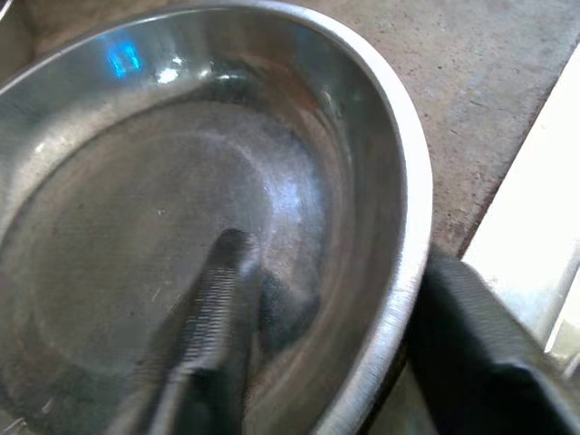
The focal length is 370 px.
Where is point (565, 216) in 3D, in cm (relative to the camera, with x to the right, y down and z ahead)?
(7.7, 0.1, 10.4)

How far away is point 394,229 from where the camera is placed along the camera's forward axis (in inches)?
3.30

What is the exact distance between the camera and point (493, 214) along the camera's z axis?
10.9cm

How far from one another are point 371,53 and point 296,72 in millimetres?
36

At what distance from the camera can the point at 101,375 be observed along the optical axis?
11.3cm

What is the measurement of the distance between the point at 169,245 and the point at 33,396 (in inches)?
2.39

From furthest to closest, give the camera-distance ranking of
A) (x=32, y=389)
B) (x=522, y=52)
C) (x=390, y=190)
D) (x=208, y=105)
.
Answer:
1. (x=208, y=105)
2. (x=522, y=52)
3. (x=32, y=389)
4. (x=390, y=190)

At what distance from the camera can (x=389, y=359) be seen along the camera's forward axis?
2.53 inches

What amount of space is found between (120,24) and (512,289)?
6.97 inches

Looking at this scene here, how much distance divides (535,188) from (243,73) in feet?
0.391

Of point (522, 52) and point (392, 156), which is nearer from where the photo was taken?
point (392, 156)

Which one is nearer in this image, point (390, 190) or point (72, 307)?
point (390, 190)

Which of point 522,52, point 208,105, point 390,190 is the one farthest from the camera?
point 208,105

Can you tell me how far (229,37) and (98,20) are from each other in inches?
5.41

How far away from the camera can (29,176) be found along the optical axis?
0.164 meters

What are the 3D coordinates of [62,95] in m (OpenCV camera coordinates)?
(-0.103, -0.052, 0.164)

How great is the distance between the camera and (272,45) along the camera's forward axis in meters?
0.146

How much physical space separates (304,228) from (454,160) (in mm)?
54

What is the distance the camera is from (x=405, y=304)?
0.068 metres

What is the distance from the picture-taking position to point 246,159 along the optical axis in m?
0.145

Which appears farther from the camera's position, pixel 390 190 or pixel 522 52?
pixel 522 52

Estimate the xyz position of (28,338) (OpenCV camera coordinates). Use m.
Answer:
(-0.092, 0.044, 0.127)

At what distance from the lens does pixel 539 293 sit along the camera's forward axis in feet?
0.312
